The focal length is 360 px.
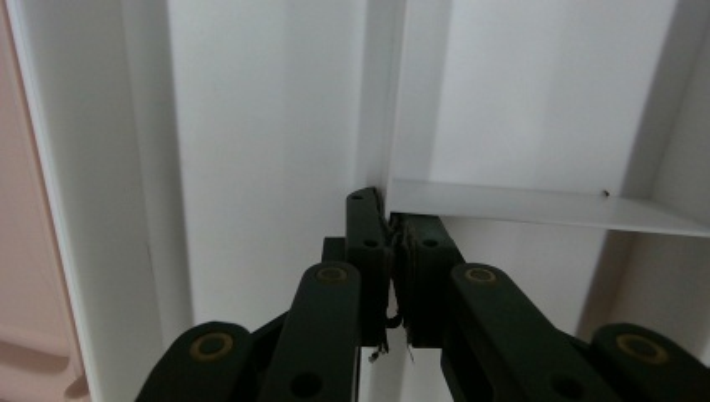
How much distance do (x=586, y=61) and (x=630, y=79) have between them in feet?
0.056

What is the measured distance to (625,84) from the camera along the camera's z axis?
12.7 centimetres

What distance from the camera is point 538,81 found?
0.129 m

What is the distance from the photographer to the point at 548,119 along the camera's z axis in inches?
5.21

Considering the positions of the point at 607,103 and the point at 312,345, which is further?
the point at 607,103

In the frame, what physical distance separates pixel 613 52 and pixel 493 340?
12.1 centimetres

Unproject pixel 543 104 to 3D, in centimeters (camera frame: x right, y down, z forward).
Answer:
(6.8, -3.5, 13.1)

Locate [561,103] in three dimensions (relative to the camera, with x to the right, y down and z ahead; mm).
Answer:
(75, -36, 131)

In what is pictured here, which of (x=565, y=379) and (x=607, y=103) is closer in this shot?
(x=565, y=379)

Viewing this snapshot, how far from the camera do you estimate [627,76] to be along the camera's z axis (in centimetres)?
12.7

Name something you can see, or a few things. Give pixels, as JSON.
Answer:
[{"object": "thin white divider", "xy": [535, 205]}]

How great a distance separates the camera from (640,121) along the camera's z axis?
0.131 metres

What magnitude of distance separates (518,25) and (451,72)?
27 millimetres

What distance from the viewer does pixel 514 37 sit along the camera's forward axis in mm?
126

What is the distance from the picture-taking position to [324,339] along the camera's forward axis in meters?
0.058

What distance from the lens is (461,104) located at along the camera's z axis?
132mm

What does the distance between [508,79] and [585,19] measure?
0.031 m
